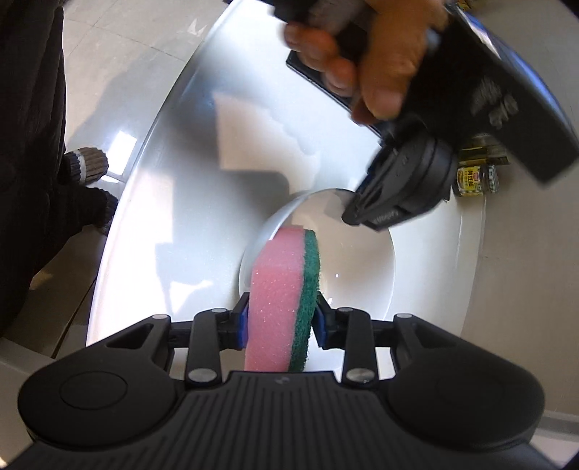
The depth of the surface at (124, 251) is 18.0 cm.
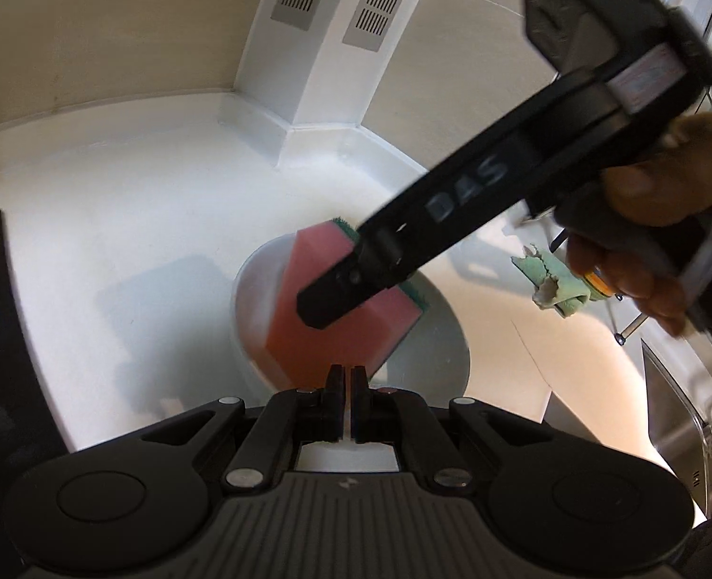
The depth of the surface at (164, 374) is 20.8 cm.
